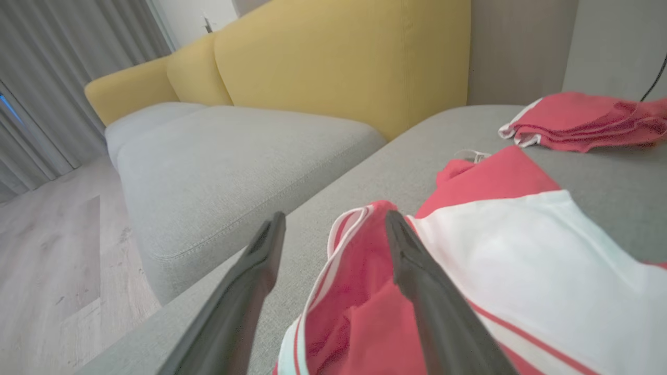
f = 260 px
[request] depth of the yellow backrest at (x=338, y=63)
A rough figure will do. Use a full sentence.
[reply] The camera sees the yellow backrest at (x=338, y=63) at a depth of 657 mm.
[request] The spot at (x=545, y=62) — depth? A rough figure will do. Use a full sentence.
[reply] From the lens, the spot at (x=545, y=62) is about 599 mm away.
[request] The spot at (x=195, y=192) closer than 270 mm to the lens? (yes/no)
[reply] no
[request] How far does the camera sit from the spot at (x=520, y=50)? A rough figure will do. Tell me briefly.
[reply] The depth at the spot at (x=520, y=50) is 618 mm.
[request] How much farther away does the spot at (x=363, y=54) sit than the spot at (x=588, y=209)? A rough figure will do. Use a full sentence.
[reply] The distance from the camera to the spot at (x=363, y=54) exceeds that to the spot at (x=588, y=209) by 377 mm.
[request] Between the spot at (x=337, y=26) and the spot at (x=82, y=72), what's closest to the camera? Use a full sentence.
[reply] Of the spot at (x=337, y=26) and the spot at (x=82, y=72), the shallower in depth is the spot at (x=337, y=26).
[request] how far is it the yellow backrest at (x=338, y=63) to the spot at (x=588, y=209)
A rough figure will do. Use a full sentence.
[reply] A straight line from the yellow backrest at (x=338, y=63) to the spot at (x=588, y=209) would be 609 mm long.
